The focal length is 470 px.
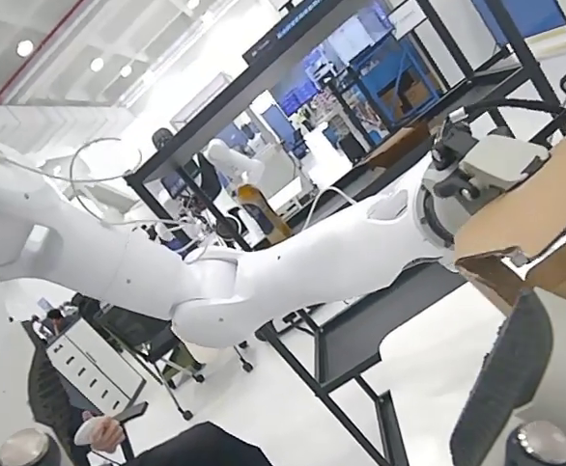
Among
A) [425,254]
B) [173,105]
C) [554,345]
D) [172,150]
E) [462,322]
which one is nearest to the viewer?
[554,345]

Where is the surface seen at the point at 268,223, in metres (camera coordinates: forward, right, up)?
(1.079, -0.041, 0.005)

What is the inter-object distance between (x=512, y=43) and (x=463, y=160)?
0.86 m

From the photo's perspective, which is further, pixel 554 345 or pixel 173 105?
pixel 173 105

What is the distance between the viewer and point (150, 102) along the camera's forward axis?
18.726ft

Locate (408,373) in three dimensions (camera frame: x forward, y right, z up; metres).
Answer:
(0.581, 0.156, -0.188)

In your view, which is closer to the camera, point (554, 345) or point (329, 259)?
point (554, 345)

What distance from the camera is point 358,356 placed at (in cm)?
101.3

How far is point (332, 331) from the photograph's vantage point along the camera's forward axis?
3.995 feet

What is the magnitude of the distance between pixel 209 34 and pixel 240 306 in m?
5.72

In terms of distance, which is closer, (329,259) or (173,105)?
(329,259)

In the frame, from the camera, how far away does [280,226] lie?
42.29 inches

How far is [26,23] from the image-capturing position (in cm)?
485.5

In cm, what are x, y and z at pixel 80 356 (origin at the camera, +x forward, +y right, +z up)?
(204.9, -92.1, -57.7)

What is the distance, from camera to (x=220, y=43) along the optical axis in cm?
558.7

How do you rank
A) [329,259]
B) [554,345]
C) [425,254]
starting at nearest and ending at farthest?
[554,345] < [425,254] < [329,259]

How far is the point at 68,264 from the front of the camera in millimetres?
475

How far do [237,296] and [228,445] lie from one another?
561mm

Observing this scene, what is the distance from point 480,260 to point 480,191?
91 millimetres

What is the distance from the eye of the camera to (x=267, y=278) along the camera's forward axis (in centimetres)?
49.6

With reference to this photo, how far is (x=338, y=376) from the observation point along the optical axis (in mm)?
994

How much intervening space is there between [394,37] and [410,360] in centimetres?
386.3

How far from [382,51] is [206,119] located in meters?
3.41
